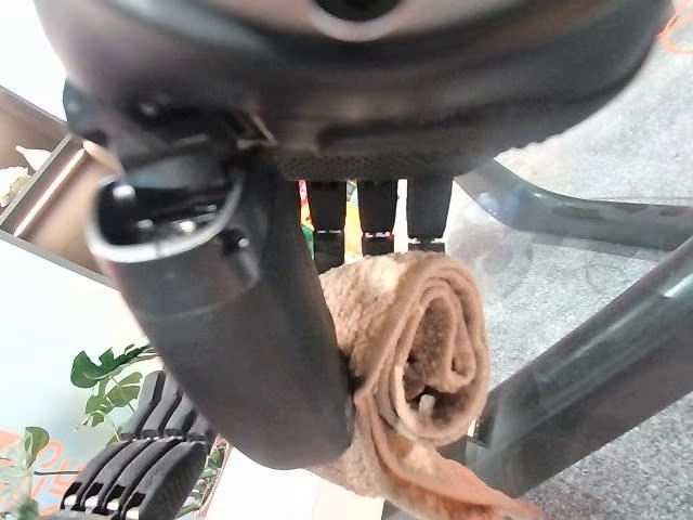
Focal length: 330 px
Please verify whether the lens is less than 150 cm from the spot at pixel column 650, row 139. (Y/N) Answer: Y
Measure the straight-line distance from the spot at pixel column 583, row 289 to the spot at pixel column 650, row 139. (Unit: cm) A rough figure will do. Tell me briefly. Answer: I get 34 cm.
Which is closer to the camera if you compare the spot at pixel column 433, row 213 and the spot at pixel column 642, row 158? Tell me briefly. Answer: the spot at pixel column 433, row 213
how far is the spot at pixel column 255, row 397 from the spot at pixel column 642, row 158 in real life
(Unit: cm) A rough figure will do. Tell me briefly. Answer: roughly 86 cm
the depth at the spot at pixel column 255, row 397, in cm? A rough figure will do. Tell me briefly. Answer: Looks like 8 cm.
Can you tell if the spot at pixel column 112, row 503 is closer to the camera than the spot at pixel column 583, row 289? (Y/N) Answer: Y
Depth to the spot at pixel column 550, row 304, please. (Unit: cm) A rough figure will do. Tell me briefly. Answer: It's 65 cm away.
